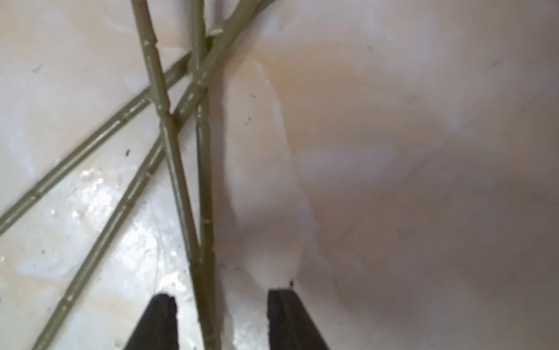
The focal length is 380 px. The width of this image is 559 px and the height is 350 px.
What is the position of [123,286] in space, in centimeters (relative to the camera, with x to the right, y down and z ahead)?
(-4.8, 3.1, 11.8)

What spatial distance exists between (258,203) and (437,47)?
6.0cm

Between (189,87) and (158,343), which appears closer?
(158,343)

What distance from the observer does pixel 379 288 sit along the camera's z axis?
0.12 metres

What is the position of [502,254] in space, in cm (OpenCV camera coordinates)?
(5.6, 1.7, 11.4)

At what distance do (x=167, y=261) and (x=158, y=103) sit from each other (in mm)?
44

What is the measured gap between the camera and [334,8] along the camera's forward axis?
99 mm

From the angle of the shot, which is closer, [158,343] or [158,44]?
[158,343]

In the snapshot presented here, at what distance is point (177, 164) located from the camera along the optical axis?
0.352 ft

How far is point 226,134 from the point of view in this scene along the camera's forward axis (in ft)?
0.35

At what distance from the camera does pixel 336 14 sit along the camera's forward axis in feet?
0.33

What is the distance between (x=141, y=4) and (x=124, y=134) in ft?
0.12

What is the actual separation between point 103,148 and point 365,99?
0.247ft

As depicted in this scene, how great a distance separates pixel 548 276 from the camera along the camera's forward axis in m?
0.12

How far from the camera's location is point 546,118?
10.6 centimetres

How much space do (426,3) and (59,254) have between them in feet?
0.41

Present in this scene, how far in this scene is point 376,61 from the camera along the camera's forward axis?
10.3 cm

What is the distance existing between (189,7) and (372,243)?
0.257 ft

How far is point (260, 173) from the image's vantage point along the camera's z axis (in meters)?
0.11

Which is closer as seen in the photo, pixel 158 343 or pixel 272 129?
pixel 158 343

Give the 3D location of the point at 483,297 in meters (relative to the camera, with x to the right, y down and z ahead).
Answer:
(0.052, 0.028, 0.117)
